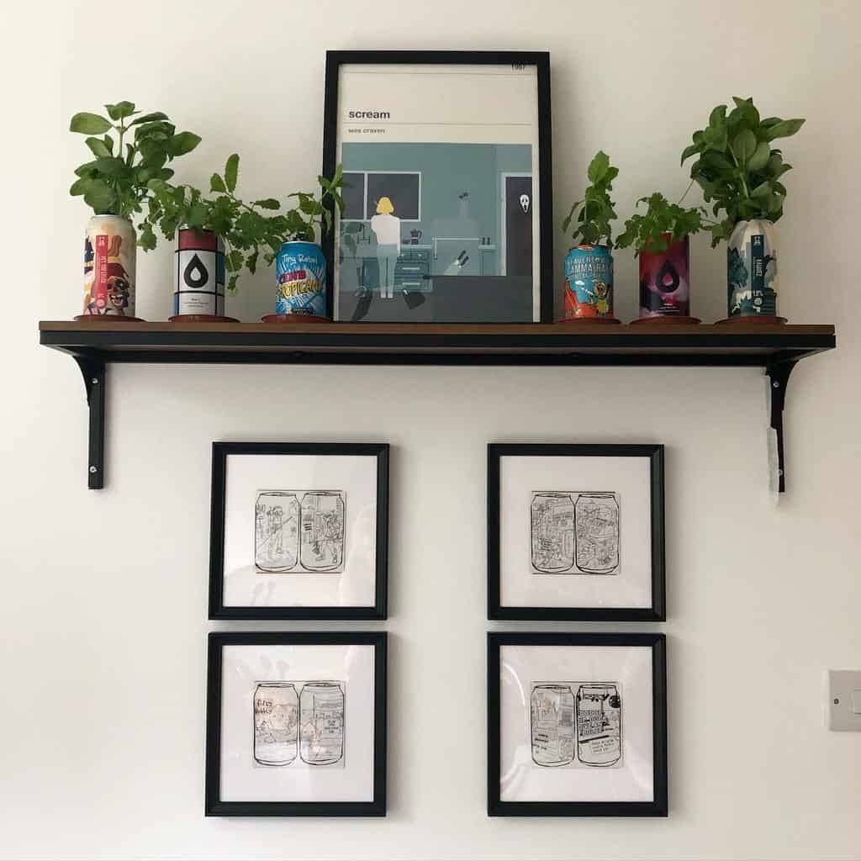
### What's the z-distance of the colorful beer can planter seen at x=108, y=266 from the camera in cm? Round it. Say it as you would aloud.
one hundred seventy-two centimetres

### Can you tell how far the point at x=165, y=209 is from the camera in cm? Round it. Say it as you would aloud.
one hundred seventy centimetres

### What's the depth to the framed movie poster seen at x=439, y=185 in cm? Round it. Say it as you would aloud.
one hundred eighty-two centimetres

### Give the depth of the terracotta saucer seen at x=752, y=320 relative to the camera. [cm] Round it. Say it as you would aloud.
one hundred seventy centimetres

### Is the point at x=203, y=266 less than 370 centimetres away from where the picture was taken?
yep

### What's the 3D distance the wooden floating shelf seen at x=436, y=351 to the terracotta saucer seen at x=752, y=320 in cm? Round it. Say it as you would aloud.
forty-three centimetres

### How far are the colorful beer can planter seen at x=108, y=266 and the beer can with blue label seen at x=300, y=280 from each other in cm? Round it. Say it as you would aloud.
twenty-six centimetres

